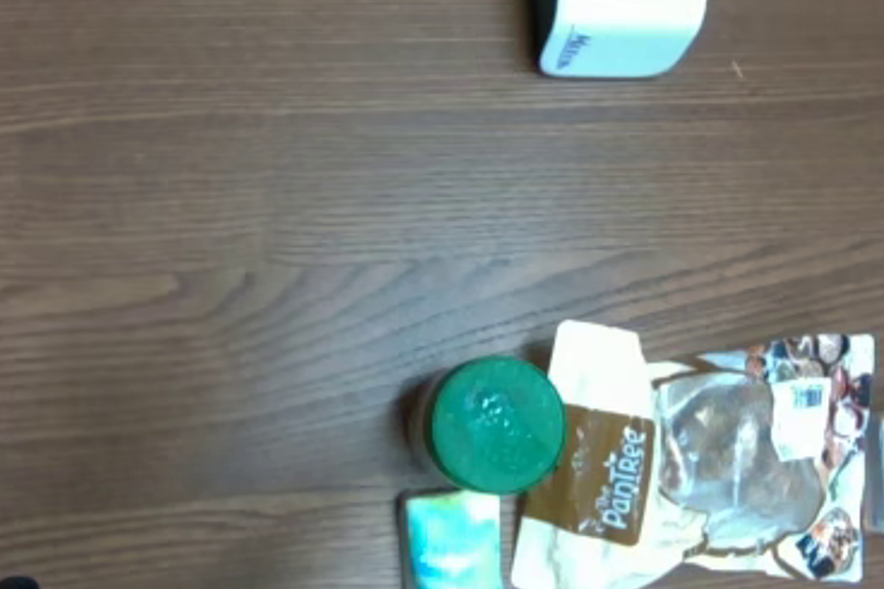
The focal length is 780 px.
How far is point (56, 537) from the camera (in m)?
0.401
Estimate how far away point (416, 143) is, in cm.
46.1
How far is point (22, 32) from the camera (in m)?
0.420
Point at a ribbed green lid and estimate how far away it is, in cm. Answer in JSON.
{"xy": [493, 414], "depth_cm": 36.8}
